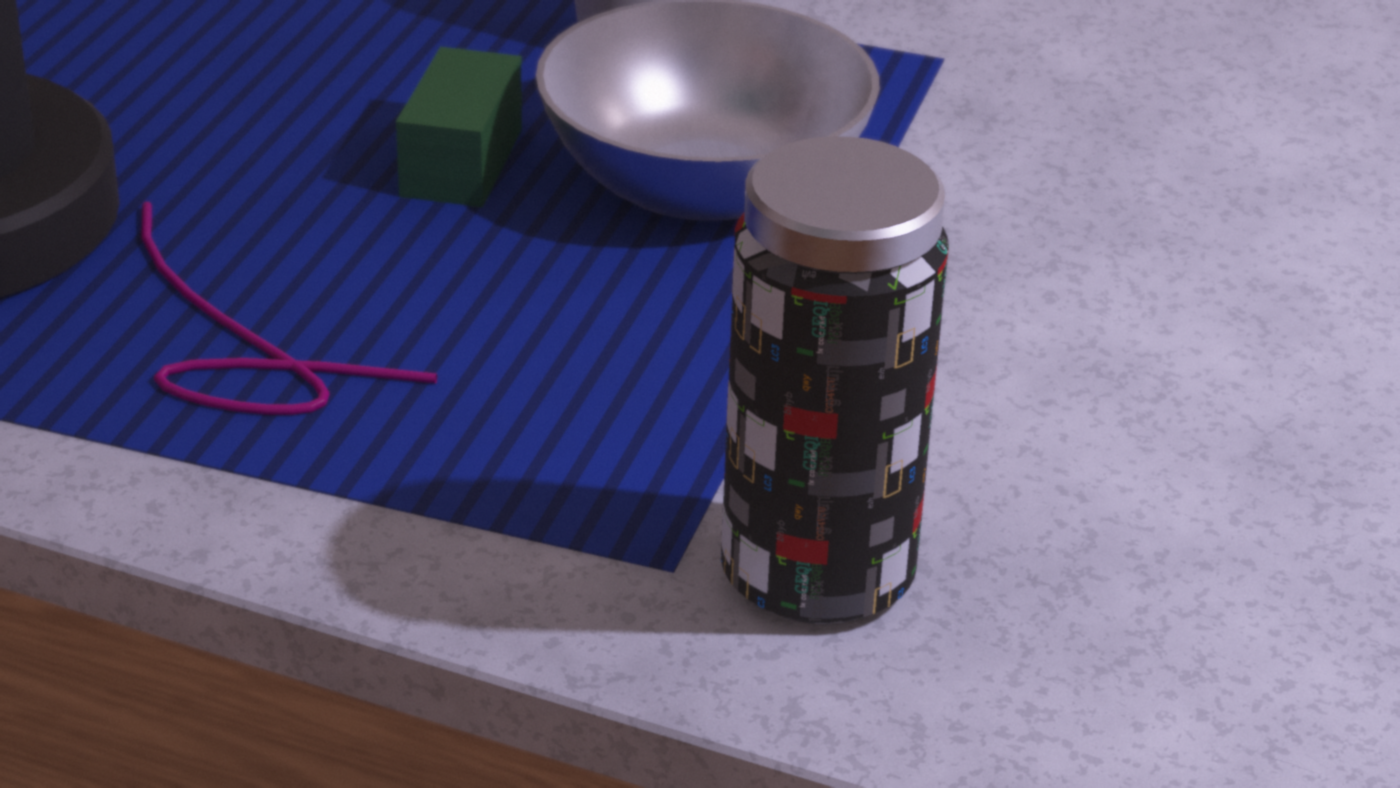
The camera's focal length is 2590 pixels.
camera range to the jar located at (832,376) = 79.5 cm
camera depth of the bowl located at (699,97) = 112.2 cm
the block located at (459,126) distance to camera = 105.1 cm
deeper of the spot at pixel (309,624) and the spot at pixel (72,241) = The spot at pixel (72,241)
closer: the spot at pixel (739,35) or the spot at pixel (800,435) = The spot at pixel (800,435)
